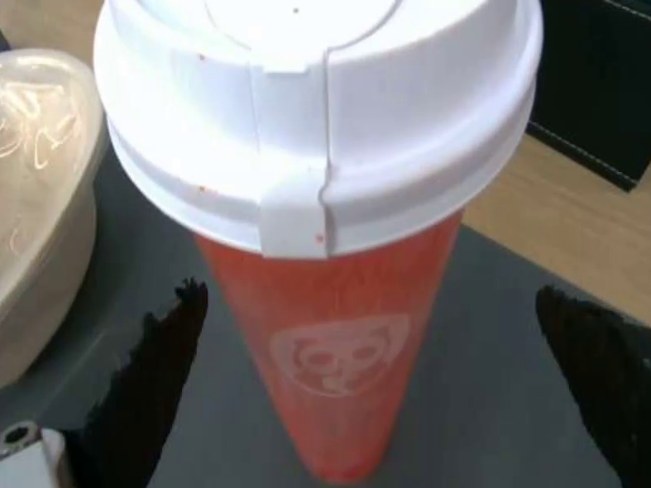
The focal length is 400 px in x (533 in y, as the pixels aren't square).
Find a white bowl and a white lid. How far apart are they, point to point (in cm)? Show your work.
White bowl: at (25, 131), depth ≈ 26.2 cm
White lid: at (298, 129), depth ≈ 5.7 cm
Difference across the image ≈ 21.4 cm
Depth difference = 26.2 - 5.7 = 20.5 cm
Distance = √(difference across the image² + depth difference²) = √(21.4² + 20.5²) = 29.6 cm
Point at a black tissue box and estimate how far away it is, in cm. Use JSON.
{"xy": [626, 63], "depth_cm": 25.9}
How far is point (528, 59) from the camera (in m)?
0.065
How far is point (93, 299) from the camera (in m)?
0.257
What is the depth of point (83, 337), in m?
0.245
